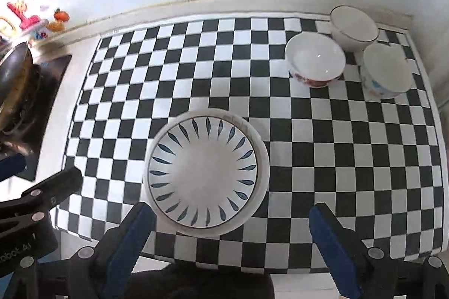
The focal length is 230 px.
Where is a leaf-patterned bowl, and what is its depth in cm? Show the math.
Location: (203, 172)
Endpoints: (198, 235), (215, 109)
Apparent size = √((215 - 198)² + (235 - 109)²) = 127 px
Actual size ≈ 19.3 cm
Distance from the camera = focal length × actual size / apparent size = 230 × 19.3 / 127 = 35.0 cm
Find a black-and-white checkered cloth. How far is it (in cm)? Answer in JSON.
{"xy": [350, 150], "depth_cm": 34.8}
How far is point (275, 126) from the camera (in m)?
0.38
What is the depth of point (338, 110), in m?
0.37
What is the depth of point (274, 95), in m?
0.39
